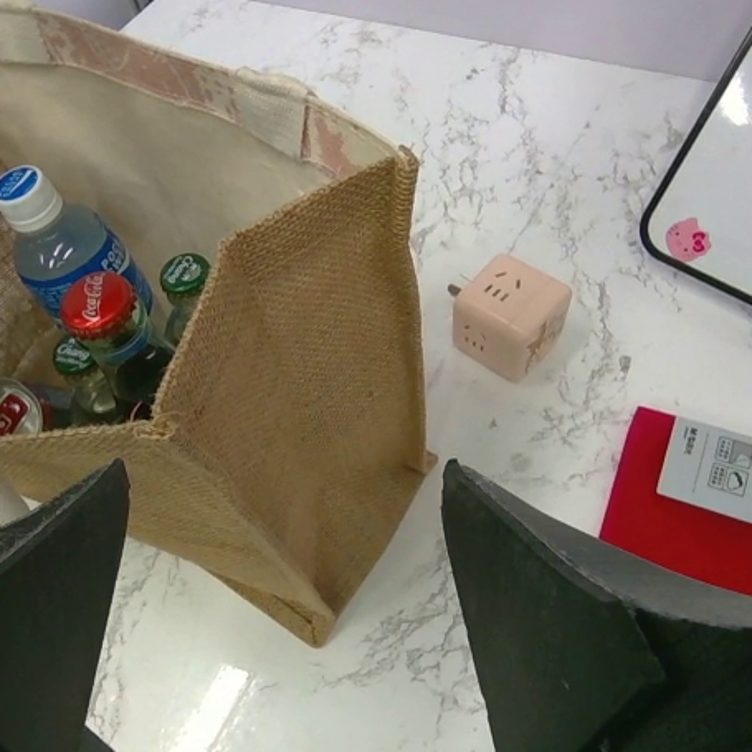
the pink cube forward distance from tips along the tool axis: 0.224 m.
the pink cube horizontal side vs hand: Right.
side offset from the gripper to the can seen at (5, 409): 0.154 m left.
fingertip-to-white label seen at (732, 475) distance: 0.351 m.
